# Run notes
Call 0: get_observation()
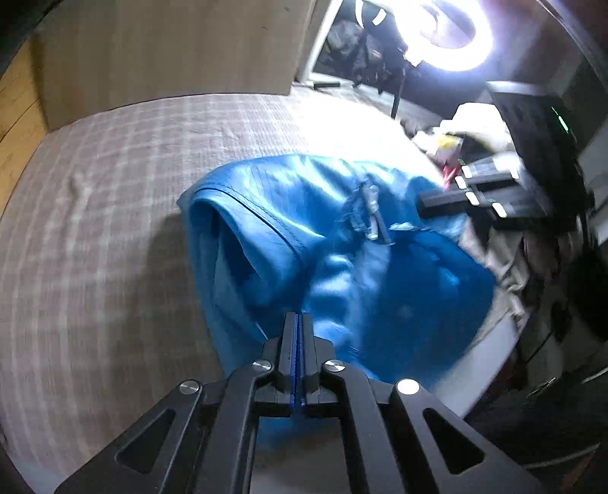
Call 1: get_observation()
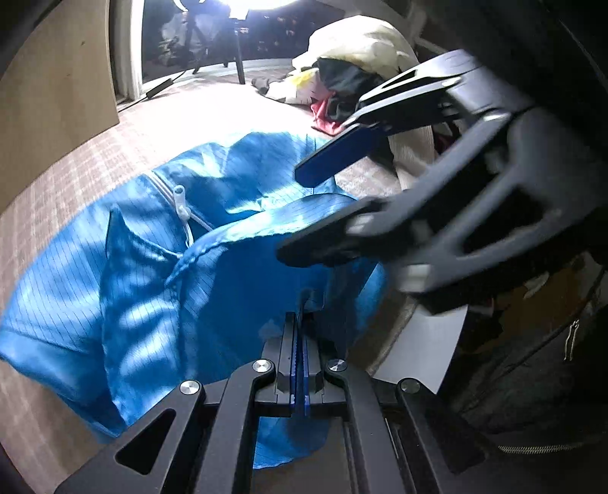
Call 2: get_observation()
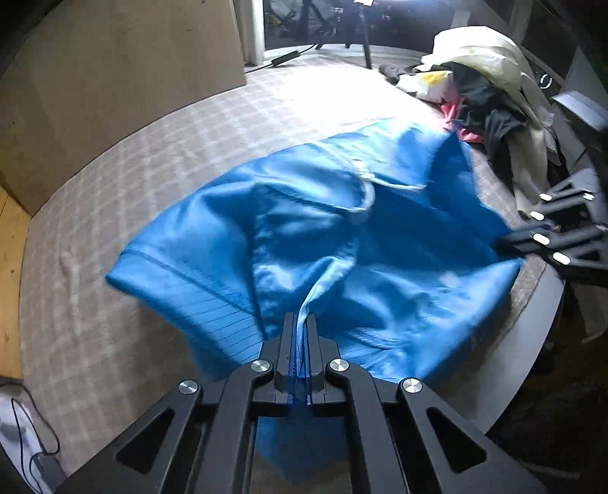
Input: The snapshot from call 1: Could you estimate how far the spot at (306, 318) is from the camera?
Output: Around 4.4 in.
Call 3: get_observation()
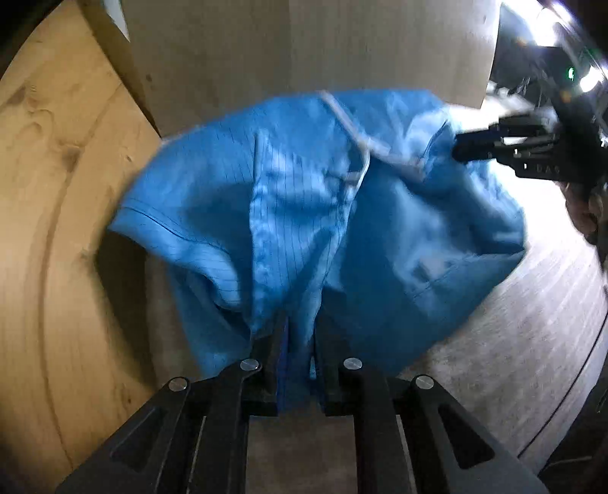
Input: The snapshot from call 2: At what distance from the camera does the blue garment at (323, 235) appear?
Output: About 5.9 in from the camera.
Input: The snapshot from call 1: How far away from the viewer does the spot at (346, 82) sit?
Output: Close to 11.6 in.
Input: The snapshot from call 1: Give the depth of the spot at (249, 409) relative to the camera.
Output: Somewhere near 2.2 in.
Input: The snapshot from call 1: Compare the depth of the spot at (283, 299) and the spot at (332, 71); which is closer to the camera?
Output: It's the spot at (283, 299).
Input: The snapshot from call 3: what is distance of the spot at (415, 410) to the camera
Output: It's about 2.0 in away.
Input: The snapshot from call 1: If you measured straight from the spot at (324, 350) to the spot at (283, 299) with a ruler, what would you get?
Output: Straight line: 1.6 in.
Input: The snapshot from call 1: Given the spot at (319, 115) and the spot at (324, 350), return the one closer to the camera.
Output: The spot at (324, 350).
